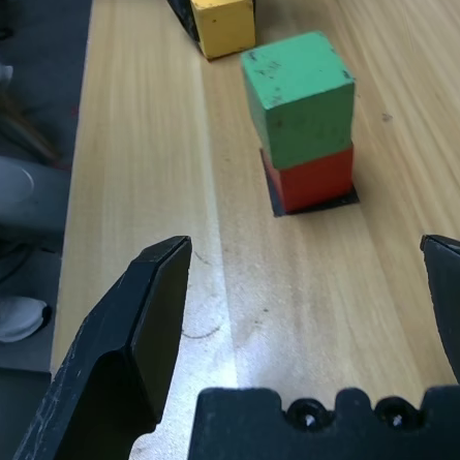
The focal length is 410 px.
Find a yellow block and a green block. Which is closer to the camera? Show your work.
Yellow block: at (222, 9), depth ≈ 28.0 cm
Green block: at (298, 82), depth ≈ 17.0 cm
Depths: 17.0 < 28.0
Answer: green block
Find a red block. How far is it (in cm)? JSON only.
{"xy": [305, 185], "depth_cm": 21.4}
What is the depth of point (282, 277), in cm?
21.0
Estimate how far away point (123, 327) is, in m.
0.08
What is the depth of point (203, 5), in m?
0.28
